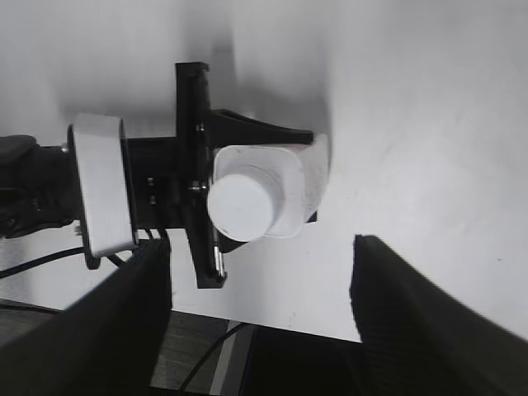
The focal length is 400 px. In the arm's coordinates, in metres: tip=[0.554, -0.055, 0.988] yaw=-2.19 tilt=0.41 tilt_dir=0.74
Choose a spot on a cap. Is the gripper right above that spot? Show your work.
Cap: at (241, 205)
Going straight down, the gripper lands at: (365, 130)
Gap right in the image ≈ -0.043 m
Gap up in the image ≈ -0.017 m
Image right, in the arm's axes = (cos(yaw), sin(yaw)) = (cos(-2.19), sin(-2.19)) = (-0.580, -0.814)
Image up, in the arm's axes = (-sin(yaw), cos(yaw)) = (0.814, -0.580)
Move = gap right * image right + gap up * image up = -0.043 * (-0.580, -0.814) + (-0.017) * (0.814, -0.580) = (0.011, 0.045) m
Target = tip + move = (0.554, -0.055) + (0.011, 0.045) = (0.565, -0.010) m
Length of the move = sqrt(0.011^2 + 0.045^2) = 0.046 m
Lined up (within 0.02 m)? 0.046 >= 0.02, so no
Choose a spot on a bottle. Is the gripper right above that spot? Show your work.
Bottle: at (298, 176)
Going straight down, the gripper lands at: (365, 130)
Gap right in the image ≈ -0.022 m
Gap up in the image ≈ -0.008 m
Image right, in the arm's axes = (cos(yaw), sin(yaw)) = (cos(-2.19), sin(-2.19)) = (-0.580, -0.814)
Image up, in the arm's axes = (-sin(yaw), cos(yaw)) = (0.814, -0.580)
Move = gap right * image right + gap up * image up = -0.022 * (-0.580, -0.814) + (-0.008) * (0.814, -0.580) = (0.006, 0.023) m
Target = tip + move = (0.554, -0.055) + (0.006, 0.023) = (0.560, -0.032) m
Length of the move = sqrt(0.006^2 + 0.023^2) = 0.024 m
Lined up (within 0.02 m)? 0.024 >= 0.02, so no
